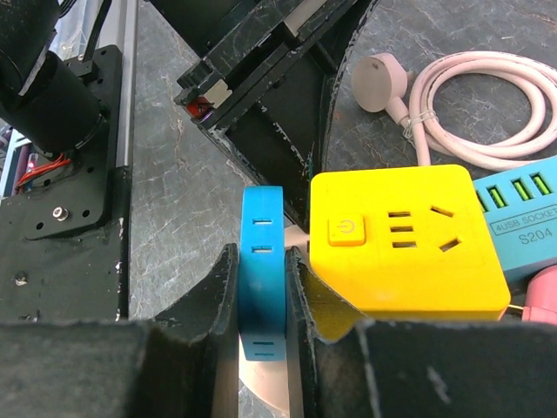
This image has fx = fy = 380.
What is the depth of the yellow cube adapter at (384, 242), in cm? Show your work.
Actual size ≈ 5.9 cm
Endpoints: (310, 242), (492, 242)
Size in the image = 492 − 310 = 182 px
Depth = focal length × actual size ÷ size in the image = 380 × 5.9 ÷ 182 = 12.3 cm
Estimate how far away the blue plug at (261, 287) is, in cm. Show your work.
Actual size ≈ 6.4 cm
Endpoints: (261, 185), (261, 361)
Size in the image = 361 − 185 = 176 px
Depth = focal length × actual size ÷ size in the image = 380 × 6.4 ÷ 176 = 13.8 cm
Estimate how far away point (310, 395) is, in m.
0.063
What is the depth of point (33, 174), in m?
0.298
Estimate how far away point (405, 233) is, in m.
0.125
